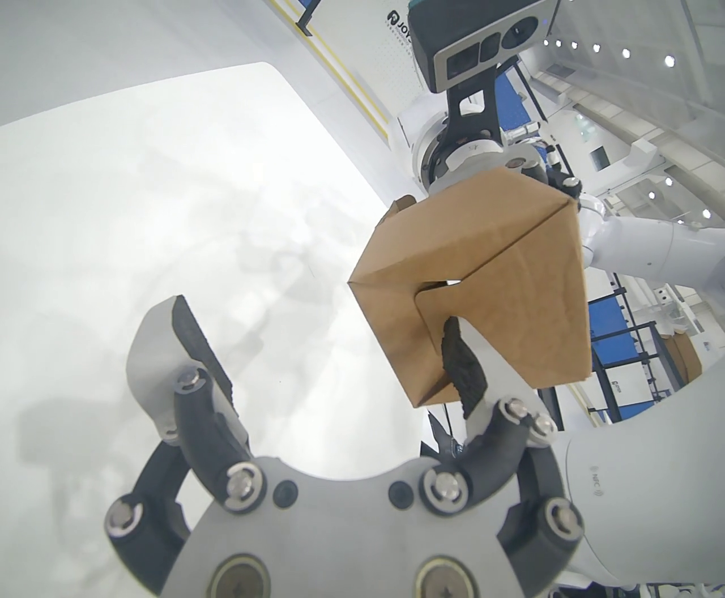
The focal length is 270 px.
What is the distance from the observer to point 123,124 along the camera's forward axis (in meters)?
0.26

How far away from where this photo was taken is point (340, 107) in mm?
2181

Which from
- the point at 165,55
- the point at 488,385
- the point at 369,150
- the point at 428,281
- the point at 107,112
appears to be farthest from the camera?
the point at 369,150

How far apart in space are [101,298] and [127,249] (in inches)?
1.97

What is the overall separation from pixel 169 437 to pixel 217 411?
0.062ft

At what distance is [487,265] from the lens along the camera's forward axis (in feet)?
0.31

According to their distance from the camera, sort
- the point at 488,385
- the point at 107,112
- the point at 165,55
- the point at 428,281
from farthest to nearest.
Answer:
the point at 165,55 > the point at 107,112 > the point at 428,281 > the point at 488,385

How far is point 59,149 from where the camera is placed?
21.0 centimetres

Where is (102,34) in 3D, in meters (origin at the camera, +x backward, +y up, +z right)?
(-0.926, 1.071, -0.971)

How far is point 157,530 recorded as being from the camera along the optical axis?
0.201 feet

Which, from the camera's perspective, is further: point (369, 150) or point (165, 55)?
point (369, 150)

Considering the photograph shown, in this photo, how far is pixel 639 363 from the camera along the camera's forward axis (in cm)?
279.4

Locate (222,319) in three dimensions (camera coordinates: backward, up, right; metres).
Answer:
(-0.269, -0.015, -0.124)

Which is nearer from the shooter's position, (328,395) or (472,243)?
(472,243)

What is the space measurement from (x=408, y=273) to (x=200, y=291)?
23.0cm

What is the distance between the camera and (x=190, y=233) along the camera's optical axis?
27.6 cm

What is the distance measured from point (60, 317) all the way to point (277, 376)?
7.24 inches

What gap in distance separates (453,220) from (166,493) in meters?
0.14

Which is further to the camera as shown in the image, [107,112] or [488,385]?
[107,112]

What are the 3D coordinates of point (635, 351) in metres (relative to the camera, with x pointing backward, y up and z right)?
(-2.666, -0.511, 3.066)

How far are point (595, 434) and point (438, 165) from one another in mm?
468

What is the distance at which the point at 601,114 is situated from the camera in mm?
4118

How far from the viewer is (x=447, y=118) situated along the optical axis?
20.7 centimetres
